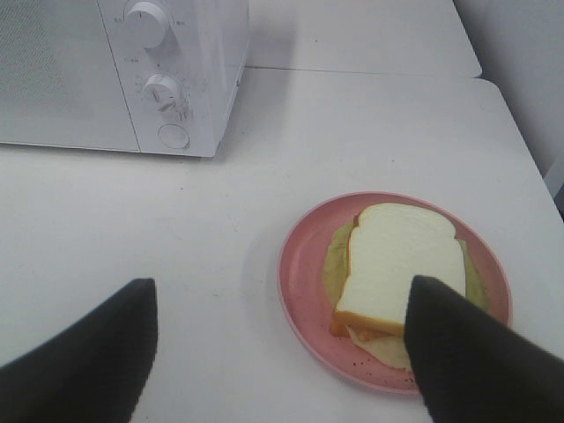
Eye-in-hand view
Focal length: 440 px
**What lateral offset separates the sandwich at pixel column 397, row 265 from the gripper's fingertips (cm)? Answer in JSON. Positive means right.**
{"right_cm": 11}

**Is the gripper going to be short of the pink plate at pixel column 304, row 274 even after moving 50 cm in the direction it points? Answer in JSON.**
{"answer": false}

**Tell me the sideways offset of the pink plate at pixel column 304, row 274 relative to the end effector. (Unit: cm) Answer in JSON. Positive means right.**
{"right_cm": 3}

**Find the distance between the sandwich at pixel column 397, row 265 and the camera. (Unit: cm) Answer in JSON.**
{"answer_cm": 39}

